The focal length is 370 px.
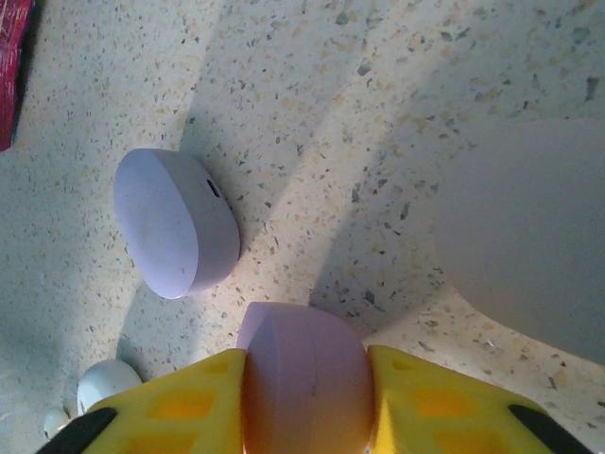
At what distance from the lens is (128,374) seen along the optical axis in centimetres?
18.8

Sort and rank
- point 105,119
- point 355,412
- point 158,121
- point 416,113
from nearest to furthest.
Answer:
point 355,412 → point 416,113 → point 158,121 → point 105,119

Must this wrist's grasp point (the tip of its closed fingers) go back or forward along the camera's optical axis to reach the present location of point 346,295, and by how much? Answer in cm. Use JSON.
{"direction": "forward", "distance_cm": 2.6}

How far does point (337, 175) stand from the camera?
116mm

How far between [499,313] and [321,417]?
1.63 inches

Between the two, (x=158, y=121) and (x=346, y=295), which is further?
(x=158, y=121)

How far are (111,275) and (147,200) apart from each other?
3.75 inches

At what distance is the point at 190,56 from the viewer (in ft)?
0.490

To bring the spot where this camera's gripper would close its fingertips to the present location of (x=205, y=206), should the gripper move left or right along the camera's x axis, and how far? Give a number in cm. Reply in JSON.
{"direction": "left", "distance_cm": 3.6}

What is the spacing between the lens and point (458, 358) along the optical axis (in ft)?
0.330

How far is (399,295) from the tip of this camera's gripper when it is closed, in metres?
0.035

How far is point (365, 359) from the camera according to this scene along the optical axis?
3.42 inches

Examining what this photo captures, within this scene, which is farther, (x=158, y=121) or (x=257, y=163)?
(x=158, y=121)

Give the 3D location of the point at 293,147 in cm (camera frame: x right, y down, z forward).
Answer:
(-0.3, -2.8, 12.5)

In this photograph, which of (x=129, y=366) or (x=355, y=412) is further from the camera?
(x=129, y=366)

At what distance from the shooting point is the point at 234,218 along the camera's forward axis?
14.4 centimetres

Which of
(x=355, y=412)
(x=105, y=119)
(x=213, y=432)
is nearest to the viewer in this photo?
(x=213, y=432)

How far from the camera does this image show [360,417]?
0.080 m

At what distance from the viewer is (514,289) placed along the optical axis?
6.9 cm

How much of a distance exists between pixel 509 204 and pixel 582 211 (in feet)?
0.036

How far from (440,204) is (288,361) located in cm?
4.6

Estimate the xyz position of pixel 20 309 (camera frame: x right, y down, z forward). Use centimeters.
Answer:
(-22.6, 6.3, 29.2)

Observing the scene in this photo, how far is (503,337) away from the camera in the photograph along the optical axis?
9.4 centimetres

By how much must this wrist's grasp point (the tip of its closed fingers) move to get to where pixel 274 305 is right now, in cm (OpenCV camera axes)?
(-0.9, -1.5, 0.5)

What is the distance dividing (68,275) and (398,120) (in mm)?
228

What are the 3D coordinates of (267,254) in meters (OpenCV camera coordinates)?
(-0.013, 0.009, 0.136)

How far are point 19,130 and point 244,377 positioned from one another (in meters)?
0.277
